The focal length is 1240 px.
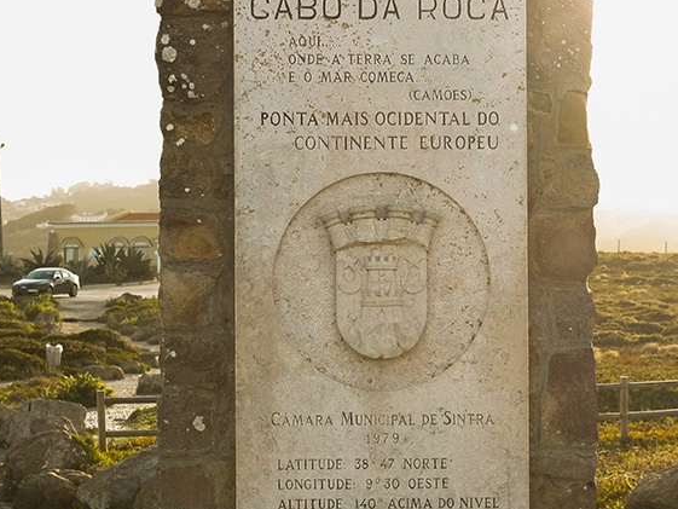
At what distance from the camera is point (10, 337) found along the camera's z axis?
28185 millimetres

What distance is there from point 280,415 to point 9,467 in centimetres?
775

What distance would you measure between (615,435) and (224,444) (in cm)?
1116

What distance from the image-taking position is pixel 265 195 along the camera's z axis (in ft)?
15.5

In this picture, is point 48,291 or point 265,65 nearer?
point 265,65

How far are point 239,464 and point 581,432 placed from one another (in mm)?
1326

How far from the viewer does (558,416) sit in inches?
188

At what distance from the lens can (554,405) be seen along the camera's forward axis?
4783mm

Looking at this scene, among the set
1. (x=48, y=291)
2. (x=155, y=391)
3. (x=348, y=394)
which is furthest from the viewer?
(x=48, y=291)

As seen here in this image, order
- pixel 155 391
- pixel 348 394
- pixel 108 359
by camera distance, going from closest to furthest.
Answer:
pixel 348 394
pixel 155 391
pixel 108 359

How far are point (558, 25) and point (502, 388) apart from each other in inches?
56.1

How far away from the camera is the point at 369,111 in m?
4.76

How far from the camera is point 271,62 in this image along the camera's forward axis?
4.79 metres

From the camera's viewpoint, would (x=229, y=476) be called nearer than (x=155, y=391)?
Yes

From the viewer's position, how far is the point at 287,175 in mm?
4745

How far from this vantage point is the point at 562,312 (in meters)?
4.81

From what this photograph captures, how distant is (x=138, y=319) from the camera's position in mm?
33366

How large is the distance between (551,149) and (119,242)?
54730 millimetres

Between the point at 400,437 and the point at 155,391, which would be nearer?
the point at 400,437

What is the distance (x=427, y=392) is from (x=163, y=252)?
115 cm

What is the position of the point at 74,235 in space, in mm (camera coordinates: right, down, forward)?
(-12740, -925, 59862)

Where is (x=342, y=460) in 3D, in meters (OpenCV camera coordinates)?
(0.01, 0.78, 4.71)

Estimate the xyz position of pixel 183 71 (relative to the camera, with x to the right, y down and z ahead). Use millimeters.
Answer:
(-603, -705, 4837)
